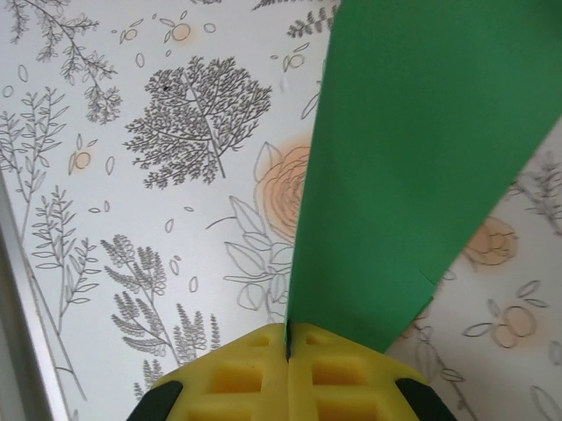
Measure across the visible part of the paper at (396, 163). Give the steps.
Actual size: about 6.7 cm
Edges: (311, 149), (509, 183)
Size in the image = sqrt((509 - 311)^2 + (183 - 149)^2) = 201 px
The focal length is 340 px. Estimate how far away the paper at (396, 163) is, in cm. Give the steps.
Depth = focal length * actual size / size in the image = 340 * 6.7 / 201 = 11.3 cm
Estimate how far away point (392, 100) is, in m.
0.121
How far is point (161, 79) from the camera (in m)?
0.150
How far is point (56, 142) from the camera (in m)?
0.152
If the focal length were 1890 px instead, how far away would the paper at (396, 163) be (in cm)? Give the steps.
Depth = focal length * actual size / size in the image = 1890 * 6.7 / 201 = 63.0 cm
